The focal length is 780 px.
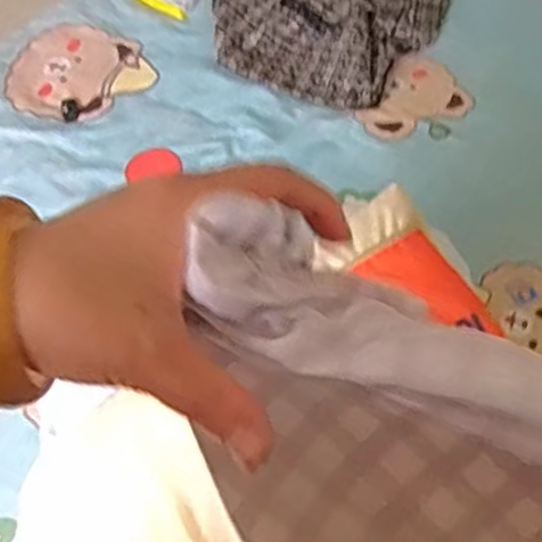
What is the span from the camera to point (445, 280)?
2.332 ft

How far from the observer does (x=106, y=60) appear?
1.214m

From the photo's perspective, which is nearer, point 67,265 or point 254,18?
point 67,265

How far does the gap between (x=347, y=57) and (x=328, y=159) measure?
191mm

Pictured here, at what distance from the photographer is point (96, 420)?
0.812 metres

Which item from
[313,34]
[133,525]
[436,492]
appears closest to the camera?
[436,492]

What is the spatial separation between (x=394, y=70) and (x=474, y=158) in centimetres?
20.2

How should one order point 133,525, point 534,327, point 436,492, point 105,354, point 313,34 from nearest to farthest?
point 105,354
point 436,492
point 133,525
point 534,327
point 313,34

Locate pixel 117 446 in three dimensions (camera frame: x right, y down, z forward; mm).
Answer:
(-153, 177, 814)

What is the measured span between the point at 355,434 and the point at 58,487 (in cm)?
60.3

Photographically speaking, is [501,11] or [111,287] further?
[501,11]

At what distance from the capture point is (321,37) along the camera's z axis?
3.960ft

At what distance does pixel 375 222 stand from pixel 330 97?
50.0 centimetres

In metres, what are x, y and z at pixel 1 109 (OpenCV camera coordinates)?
(-0.389, -0.235, 1.154)

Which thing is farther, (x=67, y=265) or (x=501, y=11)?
(x=501, y=11)

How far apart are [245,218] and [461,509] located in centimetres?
14.1

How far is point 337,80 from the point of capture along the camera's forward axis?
1180 millimetres

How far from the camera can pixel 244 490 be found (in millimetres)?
331

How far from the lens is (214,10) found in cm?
124.3

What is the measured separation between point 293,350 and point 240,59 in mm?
997

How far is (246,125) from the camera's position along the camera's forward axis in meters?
1.148

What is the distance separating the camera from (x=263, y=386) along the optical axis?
32.3cm

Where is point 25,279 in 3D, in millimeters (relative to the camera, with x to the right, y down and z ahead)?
(-78, 2, 256)
